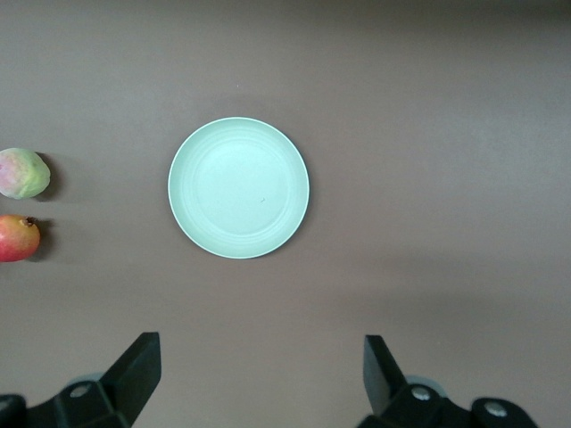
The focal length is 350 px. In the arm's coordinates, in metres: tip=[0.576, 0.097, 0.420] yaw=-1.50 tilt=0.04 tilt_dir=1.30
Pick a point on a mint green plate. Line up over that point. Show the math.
Mint green plate: at (238, 182)
Where the gripper would land: (287, 225)
Gap right in the picture ~ -0.080 m
Gap up in the picture ~ 0.073 m
Picture right, in the arm's axes = (cos(yaw), sin(yaw)) = (cos(-1.50), sin(-1.50)) = (0.071, -0.997)
Picture up, in the arm's axes = (-sin(yaw), cos(yaw)) = (0.997, 0.071)
Move = gap right * picture right + gap up * picture up = -0.080 * (0.071, -0.997) + 0.073 * (0.997, 0.071) = (0.067, 0.085) m
New position = tip + move = (0.576, 0.097) + (0.067, 0.085) = (0.643, 0.182) m
Length of the move = sqrt(0.067**2 + 0.085**2) = 0.108 m
Lined up before moving (within 0.02 m)? 0.108 >= 0.02, so no
